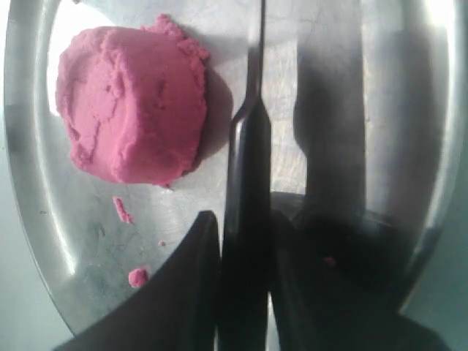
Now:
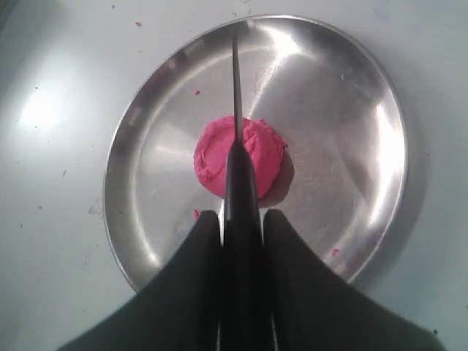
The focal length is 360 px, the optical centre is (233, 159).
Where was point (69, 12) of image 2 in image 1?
out of view
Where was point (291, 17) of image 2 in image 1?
out of view
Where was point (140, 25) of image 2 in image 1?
out of view
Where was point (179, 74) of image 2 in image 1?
out of view
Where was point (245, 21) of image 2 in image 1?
out of view
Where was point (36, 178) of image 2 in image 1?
out of view
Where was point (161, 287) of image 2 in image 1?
on the gripper
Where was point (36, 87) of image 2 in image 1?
out of view
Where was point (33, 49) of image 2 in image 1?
out of view
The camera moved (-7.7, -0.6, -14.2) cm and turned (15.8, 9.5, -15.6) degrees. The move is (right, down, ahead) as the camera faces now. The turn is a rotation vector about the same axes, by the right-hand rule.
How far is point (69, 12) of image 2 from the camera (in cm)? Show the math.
Same point in image 1: out of view, so can't triangulate
Estimated depth ~ 52.2 cm
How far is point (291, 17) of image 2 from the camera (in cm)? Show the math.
Same point in image 1: out of view, so can't triangulate
Estimated depth ~ 31.9 cm
